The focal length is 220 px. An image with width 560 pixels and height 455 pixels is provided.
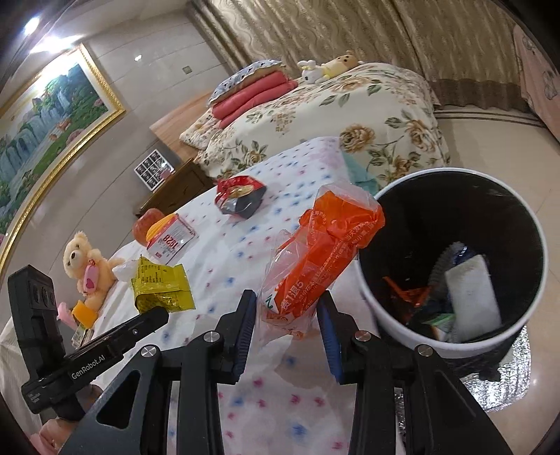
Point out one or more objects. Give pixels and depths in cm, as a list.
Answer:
- orange bag (315, 252): 10.6 cm
- bin (367, 298): 14.9 cm

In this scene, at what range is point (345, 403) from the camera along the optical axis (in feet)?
0.318

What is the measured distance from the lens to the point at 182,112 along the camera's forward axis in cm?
147.5

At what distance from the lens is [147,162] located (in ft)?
4.298

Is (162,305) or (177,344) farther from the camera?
(177,344)

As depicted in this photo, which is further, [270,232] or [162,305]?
[270,232]

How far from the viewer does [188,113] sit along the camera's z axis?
1500 millimetres

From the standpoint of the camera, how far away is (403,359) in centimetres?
6.4

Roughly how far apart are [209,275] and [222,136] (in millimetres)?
1259

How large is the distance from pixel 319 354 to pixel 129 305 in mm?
382

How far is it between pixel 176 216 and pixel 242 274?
0.670 feet

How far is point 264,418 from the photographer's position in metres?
0.108

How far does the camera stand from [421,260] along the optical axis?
10.47 inches

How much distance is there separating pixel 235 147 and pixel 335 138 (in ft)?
3.034

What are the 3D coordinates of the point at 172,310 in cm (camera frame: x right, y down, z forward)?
(-9.9, 6.2, 16.5)

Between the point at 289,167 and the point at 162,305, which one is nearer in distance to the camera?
the point at 162,305

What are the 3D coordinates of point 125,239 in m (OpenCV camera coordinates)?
(-1.250, -0.011, 1.363)

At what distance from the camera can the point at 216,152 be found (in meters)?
1.275
